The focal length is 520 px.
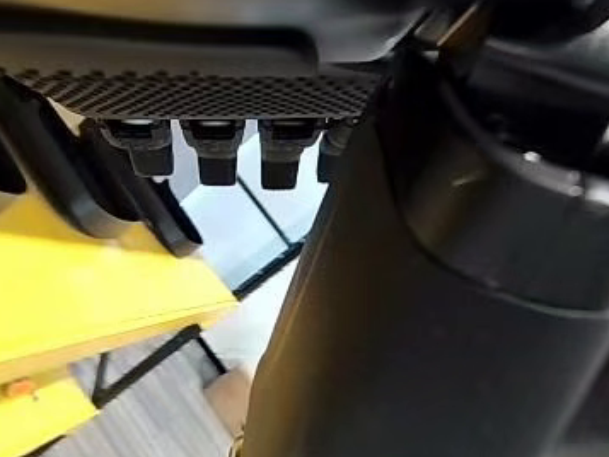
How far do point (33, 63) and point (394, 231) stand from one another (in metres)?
0.052

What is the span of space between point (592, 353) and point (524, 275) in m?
0.020

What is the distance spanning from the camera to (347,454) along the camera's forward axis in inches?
3.23

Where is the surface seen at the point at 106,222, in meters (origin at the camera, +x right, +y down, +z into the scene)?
(-0.235, -0.007, 0.587)

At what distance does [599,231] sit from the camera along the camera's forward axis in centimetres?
6.3

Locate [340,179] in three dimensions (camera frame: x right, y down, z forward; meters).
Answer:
(0.005, -0.007, 0.075)

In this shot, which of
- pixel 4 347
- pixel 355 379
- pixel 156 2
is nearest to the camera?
pixel 156 2

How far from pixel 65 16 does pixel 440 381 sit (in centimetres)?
6.8

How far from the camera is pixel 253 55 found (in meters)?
0.060

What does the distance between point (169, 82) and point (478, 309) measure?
0.054 metres

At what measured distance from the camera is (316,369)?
7.9 centimetres

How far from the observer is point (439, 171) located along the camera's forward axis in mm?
62

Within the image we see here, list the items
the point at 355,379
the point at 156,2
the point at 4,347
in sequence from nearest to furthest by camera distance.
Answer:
the point at 156,2, the point at 355,379, the point at 4,347

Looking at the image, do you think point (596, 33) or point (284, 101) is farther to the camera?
point (284, 101)

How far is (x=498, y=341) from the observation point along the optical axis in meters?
0.071

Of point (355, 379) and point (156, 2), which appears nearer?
point (156, 2)

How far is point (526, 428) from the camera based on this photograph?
78 millimetres

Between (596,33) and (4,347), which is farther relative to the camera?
(4,347)

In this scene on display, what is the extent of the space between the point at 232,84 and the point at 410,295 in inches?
1.54

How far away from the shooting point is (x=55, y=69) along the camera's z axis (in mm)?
65

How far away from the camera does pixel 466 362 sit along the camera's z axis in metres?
0.072

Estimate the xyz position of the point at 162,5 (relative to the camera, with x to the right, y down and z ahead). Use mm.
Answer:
(-16, -24, 55)
